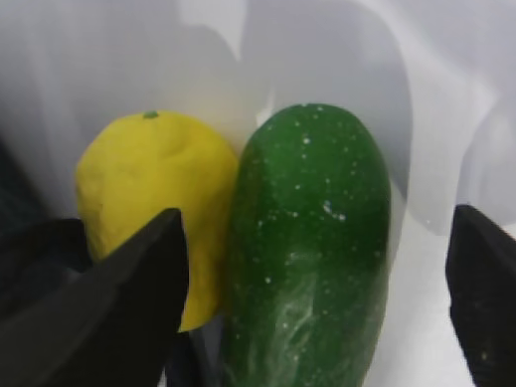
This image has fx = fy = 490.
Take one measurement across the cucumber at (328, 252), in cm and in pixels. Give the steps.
True size ≈ 4.2 cm
Edge pixels: (227, 247), (385, 255)
Apparent size = √((385 − 227)² + (255 − 247)²) = 158 px
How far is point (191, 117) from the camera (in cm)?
14.7
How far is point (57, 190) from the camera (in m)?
0.21
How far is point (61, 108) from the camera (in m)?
0.19
